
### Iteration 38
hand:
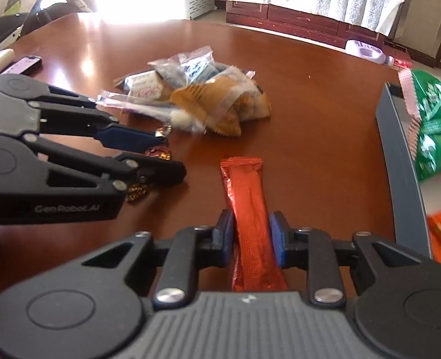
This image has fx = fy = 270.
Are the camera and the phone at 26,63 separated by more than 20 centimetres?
Yes

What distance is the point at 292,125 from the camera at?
25.2 centimetres

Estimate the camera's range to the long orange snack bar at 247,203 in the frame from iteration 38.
14.8 centimetres


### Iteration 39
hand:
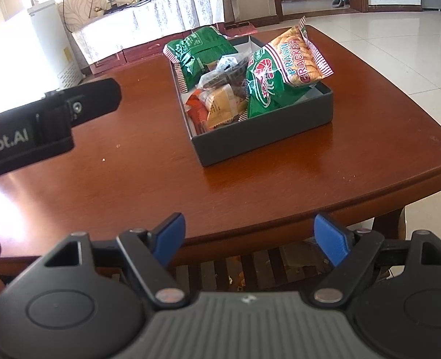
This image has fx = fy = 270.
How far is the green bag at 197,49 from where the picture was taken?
41.2 centimetres

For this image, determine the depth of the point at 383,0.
205.9 centimetres

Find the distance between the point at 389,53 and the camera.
139.1 centimetres

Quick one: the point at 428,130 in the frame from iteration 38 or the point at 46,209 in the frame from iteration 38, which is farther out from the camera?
The point at 428,130 in the frame from iteration 38


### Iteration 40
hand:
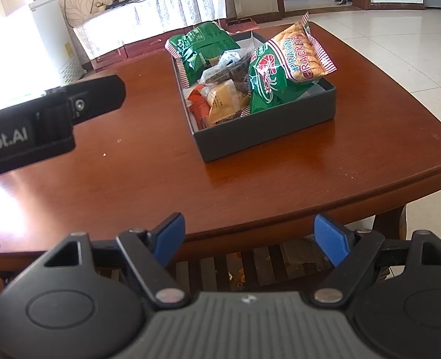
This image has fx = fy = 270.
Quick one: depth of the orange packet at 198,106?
32.9 centimetres

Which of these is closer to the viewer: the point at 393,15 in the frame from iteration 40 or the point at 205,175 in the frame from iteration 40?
The point at 205,175 in the frame from iteration 40

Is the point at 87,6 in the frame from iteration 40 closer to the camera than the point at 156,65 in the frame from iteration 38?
No

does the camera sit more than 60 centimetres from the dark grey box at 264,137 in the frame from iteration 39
No

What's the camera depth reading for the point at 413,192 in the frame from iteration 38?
14.6 centimetres

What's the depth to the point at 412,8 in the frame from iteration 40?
207.7 centimetres

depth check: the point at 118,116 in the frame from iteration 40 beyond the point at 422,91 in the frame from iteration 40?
No

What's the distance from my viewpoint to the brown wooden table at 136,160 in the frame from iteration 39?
33.6 centimetres

